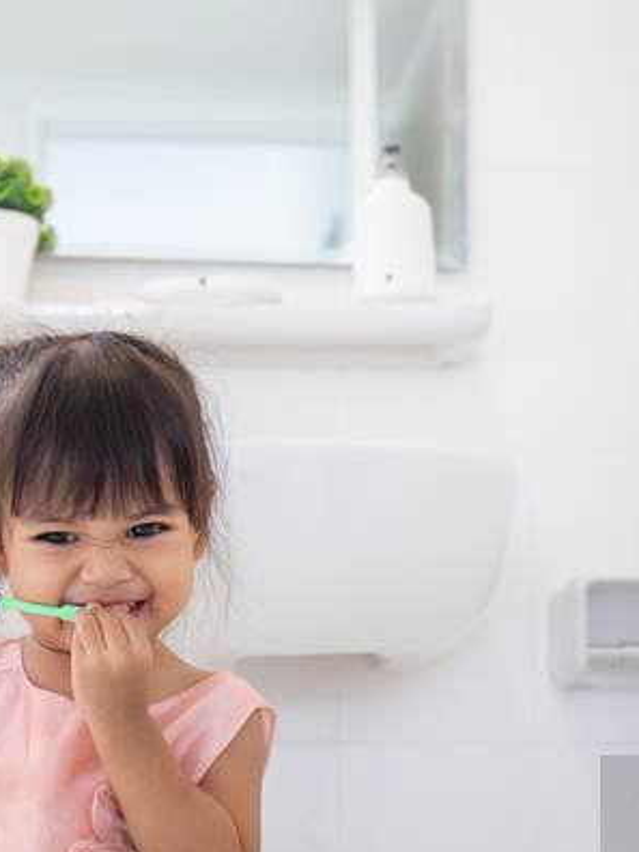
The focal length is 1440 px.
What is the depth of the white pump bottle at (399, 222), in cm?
172.9
